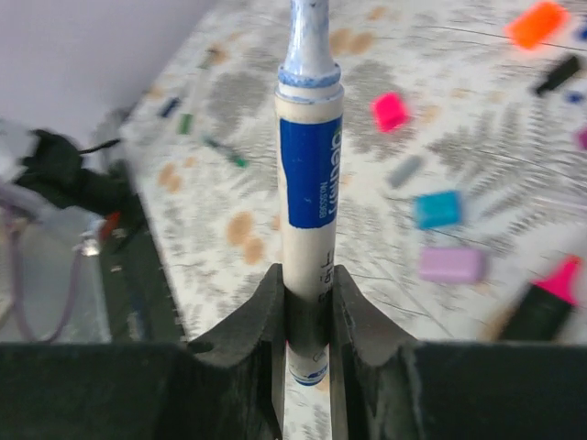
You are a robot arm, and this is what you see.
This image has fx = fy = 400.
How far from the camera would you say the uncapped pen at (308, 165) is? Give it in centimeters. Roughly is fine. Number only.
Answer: 9
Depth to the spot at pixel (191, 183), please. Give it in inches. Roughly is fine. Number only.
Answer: 21
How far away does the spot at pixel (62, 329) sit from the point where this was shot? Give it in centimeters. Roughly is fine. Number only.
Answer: 61
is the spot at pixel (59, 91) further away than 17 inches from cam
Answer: yes
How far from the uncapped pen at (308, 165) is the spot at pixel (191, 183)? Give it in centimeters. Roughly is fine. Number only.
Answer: 47
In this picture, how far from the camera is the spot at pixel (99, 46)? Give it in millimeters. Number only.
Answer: 780
